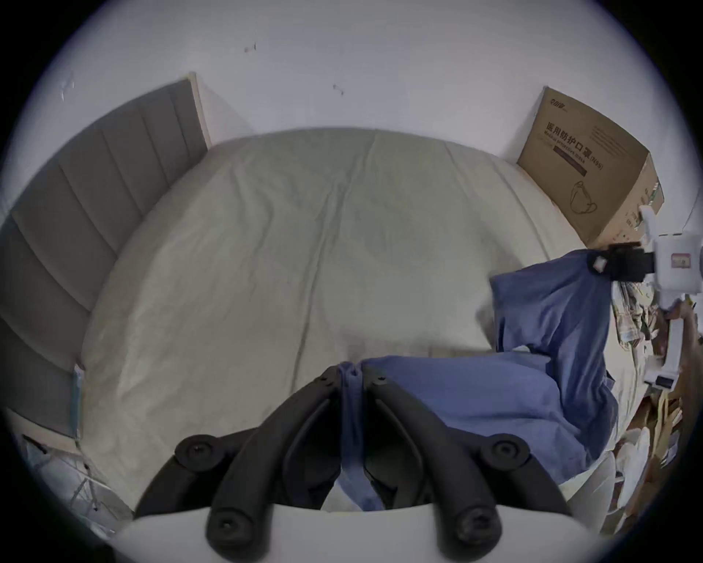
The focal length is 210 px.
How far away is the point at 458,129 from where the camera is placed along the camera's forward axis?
0.668m

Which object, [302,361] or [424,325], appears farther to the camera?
[424,325]

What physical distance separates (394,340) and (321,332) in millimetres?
88

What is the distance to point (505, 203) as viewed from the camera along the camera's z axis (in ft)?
1.459

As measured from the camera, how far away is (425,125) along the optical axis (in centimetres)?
67.2

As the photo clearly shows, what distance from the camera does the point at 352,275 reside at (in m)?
0.290

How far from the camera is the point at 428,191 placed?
427 millimetres

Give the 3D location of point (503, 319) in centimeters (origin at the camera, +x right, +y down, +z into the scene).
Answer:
(21.4, 5.1, 24.0)

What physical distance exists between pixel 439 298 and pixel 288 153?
1.894 ft

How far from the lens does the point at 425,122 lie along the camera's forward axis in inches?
26.07

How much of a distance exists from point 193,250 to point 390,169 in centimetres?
48.4

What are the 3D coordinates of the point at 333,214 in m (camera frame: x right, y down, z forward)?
(-0.034, -0.123, 0.361)

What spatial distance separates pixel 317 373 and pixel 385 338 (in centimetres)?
8.9

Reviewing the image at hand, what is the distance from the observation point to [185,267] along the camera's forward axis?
28.9cm

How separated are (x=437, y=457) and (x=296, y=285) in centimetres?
26.0

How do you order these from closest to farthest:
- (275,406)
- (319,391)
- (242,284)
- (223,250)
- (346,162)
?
(319,391), (275,406), (242,284), (223,250), (346,162)

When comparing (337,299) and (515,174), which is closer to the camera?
(337,299)

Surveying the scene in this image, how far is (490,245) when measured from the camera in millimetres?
342

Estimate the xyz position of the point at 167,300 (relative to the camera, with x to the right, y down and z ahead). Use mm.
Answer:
(-301, 29, 253)

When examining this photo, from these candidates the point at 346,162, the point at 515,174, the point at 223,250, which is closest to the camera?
the point at 223,250

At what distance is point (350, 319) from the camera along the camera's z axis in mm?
254

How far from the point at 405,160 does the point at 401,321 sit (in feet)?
1.597

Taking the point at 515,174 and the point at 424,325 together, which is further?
the point at 515,174
